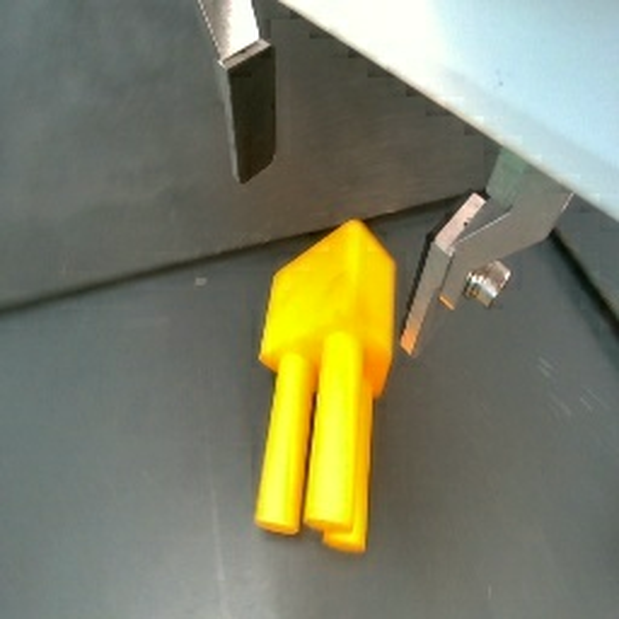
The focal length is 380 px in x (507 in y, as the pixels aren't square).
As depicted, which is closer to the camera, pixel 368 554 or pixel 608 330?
pixel 368 554

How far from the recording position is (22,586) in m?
0.170

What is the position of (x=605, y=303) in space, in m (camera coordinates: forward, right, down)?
(0.237, 0.192, -0.004)

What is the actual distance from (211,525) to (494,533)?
13.6 centimetres

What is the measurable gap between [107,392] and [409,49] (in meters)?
0.207

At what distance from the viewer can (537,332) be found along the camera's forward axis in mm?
233

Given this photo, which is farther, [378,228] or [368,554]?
[378,228]

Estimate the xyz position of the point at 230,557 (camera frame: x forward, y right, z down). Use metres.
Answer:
(0.176, -0.033, 0.086)

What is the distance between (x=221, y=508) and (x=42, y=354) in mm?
135

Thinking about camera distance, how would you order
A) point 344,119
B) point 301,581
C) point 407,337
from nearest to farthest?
point 407,337, point 301,581, point 344,119

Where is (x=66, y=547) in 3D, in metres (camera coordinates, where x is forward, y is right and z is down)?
(0.177, -0.112, 0.084)

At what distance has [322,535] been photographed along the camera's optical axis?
0.179 m

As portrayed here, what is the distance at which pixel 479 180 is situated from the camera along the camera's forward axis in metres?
0.279

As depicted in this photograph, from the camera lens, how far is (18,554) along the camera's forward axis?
6.94 inches

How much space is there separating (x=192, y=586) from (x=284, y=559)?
0.139 feet

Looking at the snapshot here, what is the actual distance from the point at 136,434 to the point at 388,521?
0.135 metres

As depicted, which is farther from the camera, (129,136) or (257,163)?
(129,136)

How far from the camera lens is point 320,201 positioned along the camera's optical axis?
26.0 centimetres

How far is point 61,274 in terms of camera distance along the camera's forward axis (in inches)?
9.38

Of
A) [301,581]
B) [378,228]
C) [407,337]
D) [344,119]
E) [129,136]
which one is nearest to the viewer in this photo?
[407,337]

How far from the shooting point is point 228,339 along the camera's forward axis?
0.759 feet

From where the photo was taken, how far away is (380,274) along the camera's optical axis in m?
0.181

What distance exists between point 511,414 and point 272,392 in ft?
0.437
